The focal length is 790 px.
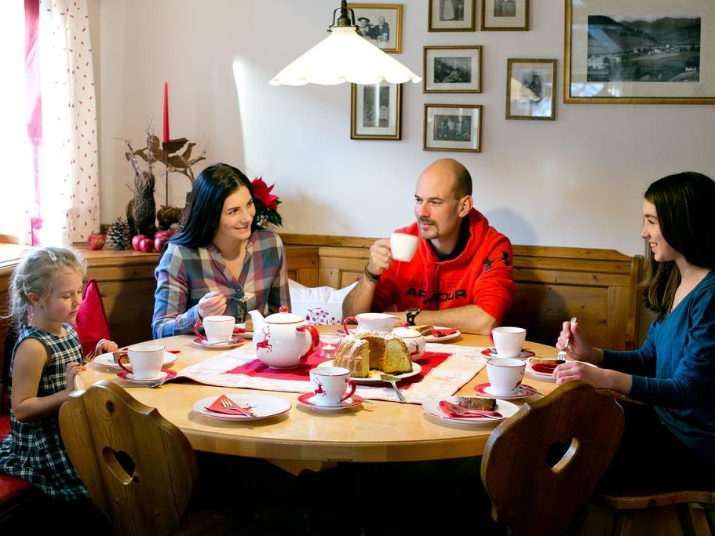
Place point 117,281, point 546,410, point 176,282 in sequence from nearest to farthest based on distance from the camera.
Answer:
1. point 546,410
2. point 176,282
3. point 117,281

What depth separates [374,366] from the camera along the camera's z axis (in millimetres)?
2007

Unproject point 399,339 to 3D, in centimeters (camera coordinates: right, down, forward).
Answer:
(11, 19, 204)

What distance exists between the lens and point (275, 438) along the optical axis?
1.57 m

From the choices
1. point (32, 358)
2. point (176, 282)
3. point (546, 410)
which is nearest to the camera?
point (546, 410)

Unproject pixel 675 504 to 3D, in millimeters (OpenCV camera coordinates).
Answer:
(831, 617, 2036)

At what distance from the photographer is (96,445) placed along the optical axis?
1.58 m

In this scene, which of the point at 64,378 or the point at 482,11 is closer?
the point at 64,378

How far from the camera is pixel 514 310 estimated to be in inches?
134

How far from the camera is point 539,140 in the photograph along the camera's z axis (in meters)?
3.38

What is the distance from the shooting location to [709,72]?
317cm

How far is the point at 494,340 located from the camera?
87.4 inches

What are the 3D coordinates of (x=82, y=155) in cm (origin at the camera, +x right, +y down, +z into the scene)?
(-123, -50, 353)

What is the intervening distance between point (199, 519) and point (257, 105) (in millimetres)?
2316

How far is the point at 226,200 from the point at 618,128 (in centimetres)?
170

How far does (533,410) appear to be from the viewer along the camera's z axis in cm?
145

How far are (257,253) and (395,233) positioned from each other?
1.97ft

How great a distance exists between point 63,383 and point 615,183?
7.61 feet

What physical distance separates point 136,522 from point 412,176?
2308 mm

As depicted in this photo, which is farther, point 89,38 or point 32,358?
point 89,38

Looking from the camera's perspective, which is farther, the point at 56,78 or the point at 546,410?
the point at 56,78

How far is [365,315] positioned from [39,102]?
1910 mm

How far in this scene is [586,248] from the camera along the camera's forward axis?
3.37 metres
